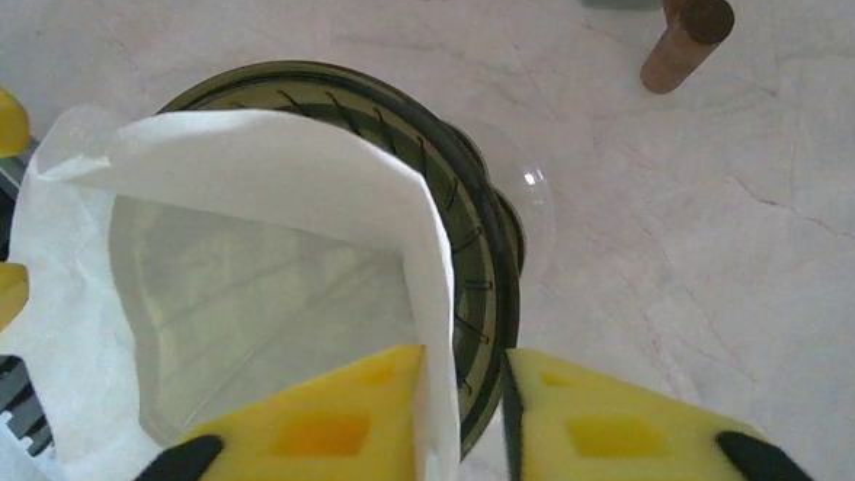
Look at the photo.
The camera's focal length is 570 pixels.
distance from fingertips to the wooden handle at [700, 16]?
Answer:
16 cm
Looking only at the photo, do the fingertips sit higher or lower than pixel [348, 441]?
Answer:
higher
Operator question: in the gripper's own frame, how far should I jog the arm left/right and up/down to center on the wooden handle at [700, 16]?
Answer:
8 cm to the right, then 3 cm up
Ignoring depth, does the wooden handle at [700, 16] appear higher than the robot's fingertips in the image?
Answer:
yes
